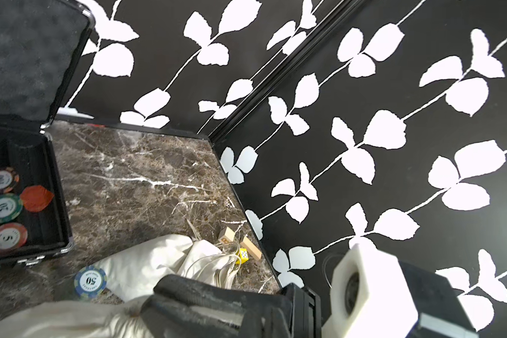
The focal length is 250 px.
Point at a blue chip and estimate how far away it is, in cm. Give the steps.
Location: (90, 282)
Edges: (79, 271), (100, 292)
Span in the image = √((100 - 79)² + (292 - 271)²) = 30 px
Real span ≈ 3.9 cm
Depth = focal length · real span / span in the image = 250 · 3.9 / 30 = 32.5 cm
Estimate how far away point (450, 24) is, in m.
0.599
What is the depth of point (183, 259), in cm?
45.0
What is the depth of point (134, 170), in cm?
57.7
